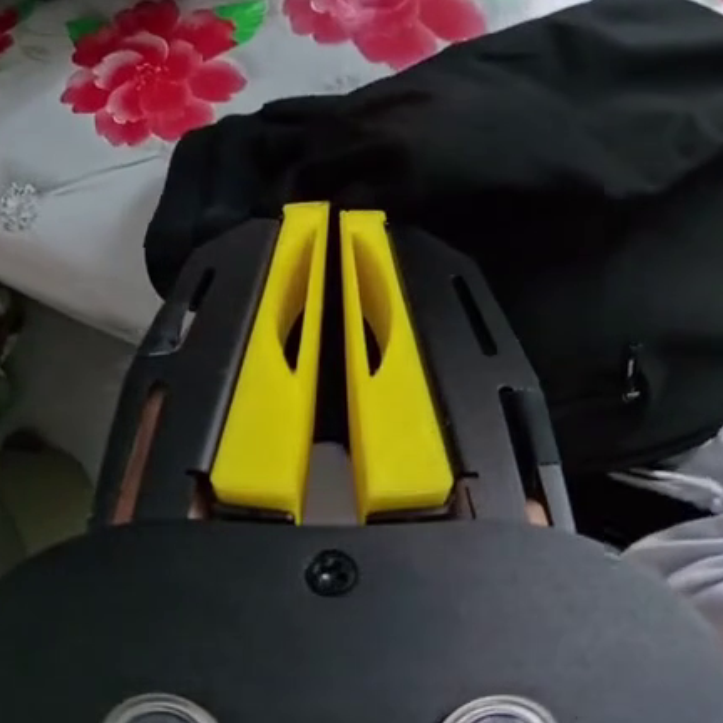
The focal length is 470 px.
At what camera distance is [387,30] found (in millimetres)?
386

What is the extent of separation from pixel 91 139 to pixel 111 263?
4.43 inches

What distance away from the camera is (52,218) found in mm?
331

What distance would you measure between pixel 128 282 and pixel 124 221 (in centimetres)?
5.0

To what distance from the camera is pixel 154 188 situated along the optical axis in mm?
346

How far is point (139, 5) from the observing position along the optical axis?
1.114 ft

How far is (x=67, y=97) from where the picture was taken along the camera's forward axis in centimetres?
32.8

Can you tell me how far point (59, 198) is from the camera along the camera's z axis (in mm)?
331

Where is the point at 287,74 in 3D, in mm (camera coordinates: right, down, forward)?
(-69, -257, 369)

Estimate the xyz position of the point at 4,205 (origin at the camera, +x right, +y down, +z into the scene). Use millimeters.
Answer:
(-311, -112, 321)

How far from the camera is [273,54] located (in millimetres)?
366

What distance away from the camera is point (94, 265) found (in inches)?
13.66

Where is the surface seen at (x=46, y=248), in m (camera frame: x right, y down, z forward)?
(-0.265, -0.077, 0.335)

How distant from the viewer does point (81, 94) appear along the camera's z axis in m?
0.330
